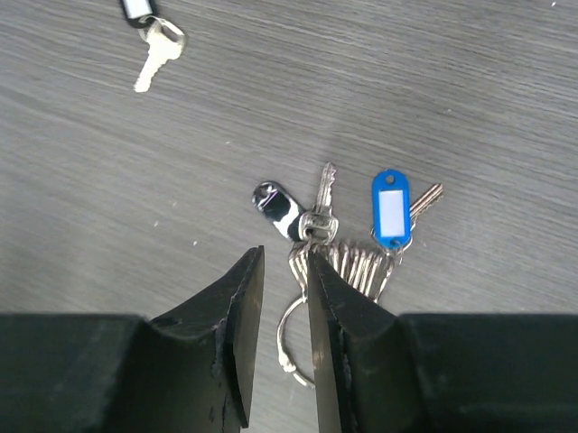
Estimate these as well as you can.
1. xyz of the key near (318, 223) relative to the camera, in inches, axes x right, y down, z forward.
(0.7, 0.2, 9.3)
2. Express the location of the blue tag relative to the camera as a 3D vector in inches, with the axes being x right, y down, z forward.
(2.4, -0.7, 8.6)
